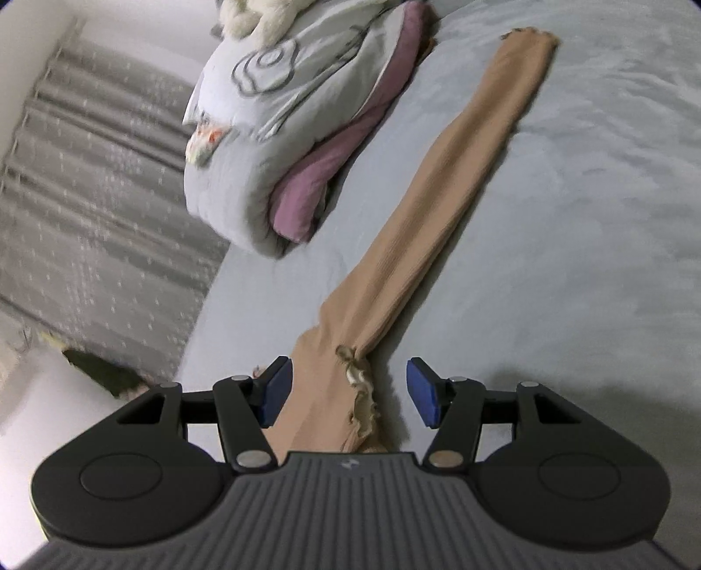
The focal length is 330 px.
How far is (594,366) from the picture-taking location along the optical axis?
12.1 centimetres

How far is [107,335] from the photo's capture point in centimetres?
220.8

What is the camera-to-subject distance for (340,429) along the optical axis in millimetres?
241

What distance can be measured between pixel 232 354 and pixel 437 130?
60.2 cm

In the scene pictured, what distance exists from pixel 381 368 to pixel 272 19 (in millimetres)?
576

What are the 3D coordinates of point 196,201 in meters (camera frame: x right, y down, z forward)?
(-0.358, -0.198, 0.671)

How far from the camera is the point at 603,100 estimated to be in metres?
0.148

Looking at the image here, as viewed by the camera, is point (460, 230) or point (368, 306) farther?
point (368, 306)

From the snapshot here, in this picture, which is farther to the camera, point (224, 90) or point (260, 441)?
point (224, 90)

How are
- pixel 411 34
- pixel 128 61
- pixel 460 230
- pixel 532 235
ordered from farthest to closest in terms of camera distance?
pixel 128 61
pixel 411 34
pixel 460 230
pixel 532 235

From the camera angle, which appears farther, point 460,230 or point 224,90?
point 224,90

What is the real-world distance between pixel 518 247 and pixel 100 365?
2.982 metres

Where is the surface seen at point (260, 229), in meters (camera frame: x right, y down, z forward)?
(-0.162, -0.102, 0.561)

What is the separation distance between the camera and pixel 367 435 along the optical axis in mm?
209

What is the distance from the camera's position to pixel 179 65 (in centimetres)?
179.1

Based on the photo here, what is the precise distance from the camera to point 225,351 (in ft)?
2.489

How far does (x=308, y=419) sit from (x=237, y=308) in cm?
58.5

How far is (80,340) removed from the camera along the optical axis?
2.113m

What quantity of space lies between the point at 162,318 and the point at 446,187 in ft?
8.802

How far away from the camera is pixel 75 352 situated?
6.538 feet

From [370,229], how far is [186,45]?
2355 mm

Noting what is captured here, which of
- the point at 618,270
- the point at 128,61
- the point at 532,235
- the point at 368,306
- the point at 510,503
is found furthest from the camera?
the point at 128,61

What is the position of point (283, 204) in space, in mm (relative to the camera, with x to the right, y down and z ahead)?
(-111, -133, 507)
